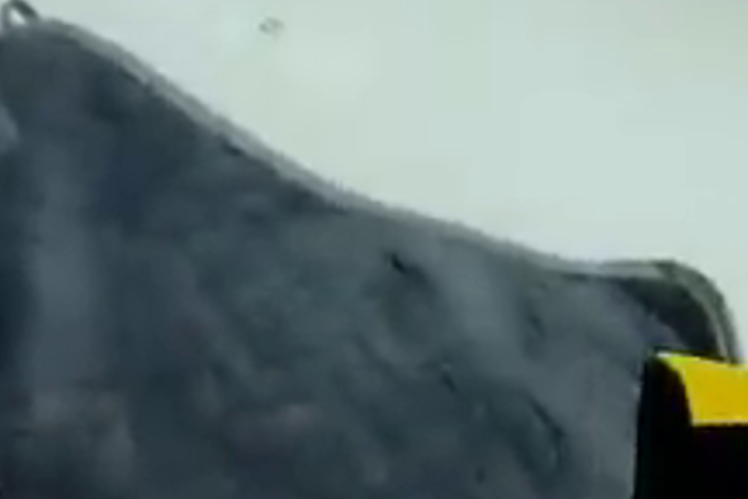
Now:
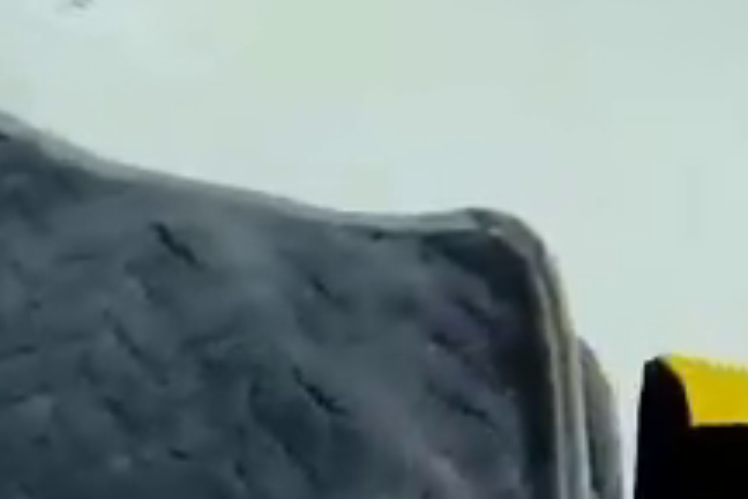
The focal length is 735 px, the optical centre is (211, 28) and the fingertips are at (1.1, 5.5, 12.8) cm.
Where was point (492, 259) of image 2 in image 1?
[678, 307]
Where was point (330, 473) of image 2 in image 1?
[553, 481]
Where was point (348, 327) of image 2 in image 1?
[553, 355]
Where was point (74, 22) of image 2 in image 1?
[265, 46]
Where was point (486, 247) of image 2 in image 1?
[673, 296]
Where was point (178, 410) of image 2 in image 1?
[423, 422]
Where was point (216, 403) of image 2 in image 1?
[457, 417]
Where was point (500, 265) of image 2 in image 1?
[684, 313]
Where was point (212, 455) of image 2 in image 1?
[457, 463]
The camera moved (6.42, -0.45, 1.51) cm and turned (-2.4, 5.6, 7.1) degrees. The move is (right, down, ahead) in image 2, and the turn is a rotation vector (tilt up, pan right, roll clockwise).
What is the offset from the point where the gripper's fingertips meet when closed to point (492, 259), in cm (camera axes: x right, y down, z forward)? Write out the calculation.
Same point in image 1: (678, 307)
Lens distortion: too large to triangulate
Depth ≈ 21.3 cm
Right of the camera ≈ 8.9 cm
Down from the camera ≈ 7.4 cm
Offset = (right, down, depth) - fingertips = (8.9, 7.4, 21.3) - (1.1, 5.5, 12.8) = (7.8, 1.9, 8.5) cm
Between the fingers? no
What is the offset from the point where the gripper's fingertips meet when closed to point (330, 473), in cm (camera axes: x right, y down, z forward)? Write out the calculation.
Same point in image 1: (553, 481)
Lens distortion: too large to triangulate
Depth ≈ 16.1 cm
Right of the camera ≈ 3.0 cm
Down from the camera ≈ 11.3 cm
Offset = (right, down, depth) - fingertips = (3.0, 11.3, 16.1) - (1.1, 5.5, 12.8) = (1.9, 5.8, 3.3) cm
Between the fingers? no
